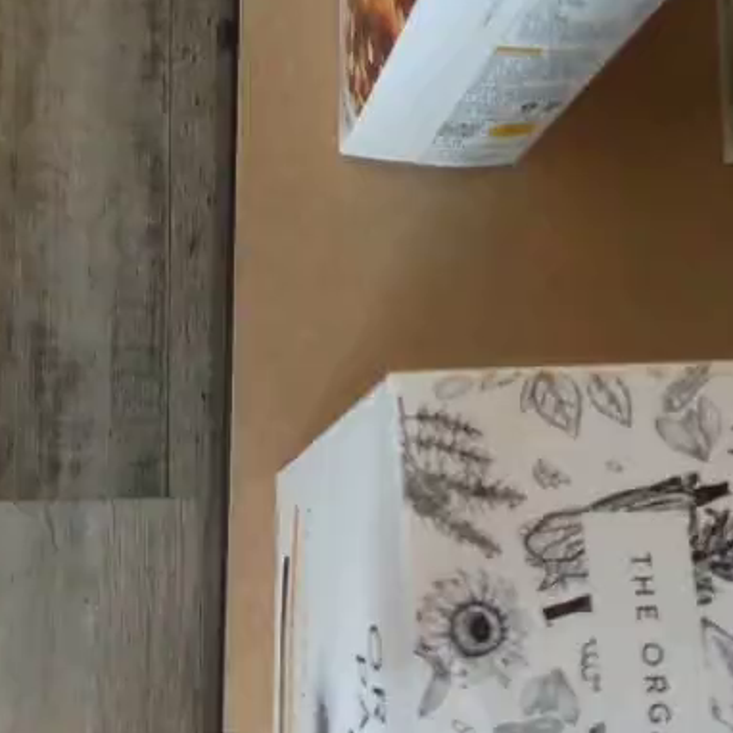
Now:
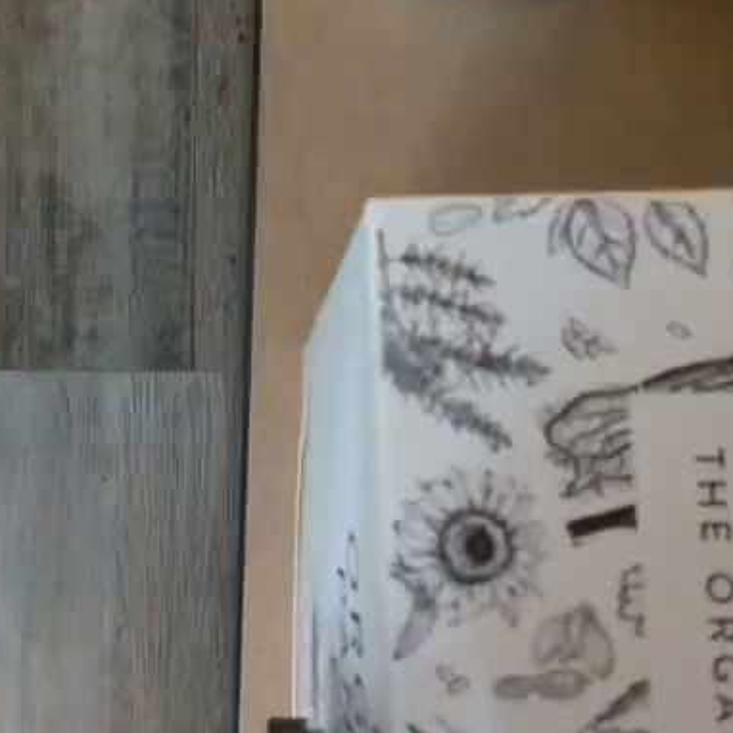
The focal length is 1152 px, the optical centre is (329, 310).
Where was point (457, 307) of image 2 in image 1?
[457, 452]
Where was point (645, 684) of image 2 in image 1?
[601, 726]
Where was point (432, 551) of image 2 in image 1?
[445, 634]
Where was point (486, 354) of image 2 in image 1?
[479, 485]
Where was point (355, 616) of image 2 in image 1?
[378, 691]
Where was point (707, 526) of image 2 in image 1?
[640, 609]
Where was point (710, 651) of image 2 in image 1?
[647, 700]
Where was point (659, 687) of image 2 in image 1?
[611, 729]
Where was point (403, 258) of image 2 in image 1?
[417, 416]
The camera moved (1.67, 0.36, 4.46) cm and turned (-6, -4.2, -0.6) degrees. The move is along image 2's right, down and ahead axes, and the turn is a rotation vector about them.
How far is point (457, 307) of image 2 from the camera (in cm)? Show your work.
Match in image 1: (457, 452)
Lens distortion: small
Without the rotation = (457, 452) rotated by (6, 4.2, 0.6) degrees = (541, 333)
Disparity in x = 541 - 457 = 84 px
Pixels from centre = 541 - 329 = 212 px
Depth = (focal length · move right - pixels from centre · move ahead) / disparity = (1152 · 1.67 - 212 · 4.46) / 84 = (1923.84 - 945.52) / 84 = 978.32 / 84 = 11.6 cm
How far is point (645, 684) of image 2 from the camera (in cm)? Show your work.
Match in image 1: (601, 726)
Lens distortion: small
Without the rotation = (601, 726) rotated by (6, 4.2, 0.6) degrees = (678, 604)
Disparity in y = 604 - 684 = -80 px
Pixels from centre = 604 - 310 = 294 px
Depth = (focal length · move down - pixels from centre · move ahead) / disparity = (1152 · 0.36 - 294 · 4.46) / (-80) = (414.72 - 1311.24) / (-80) = -896.52 / (-80) = 11.2 cm
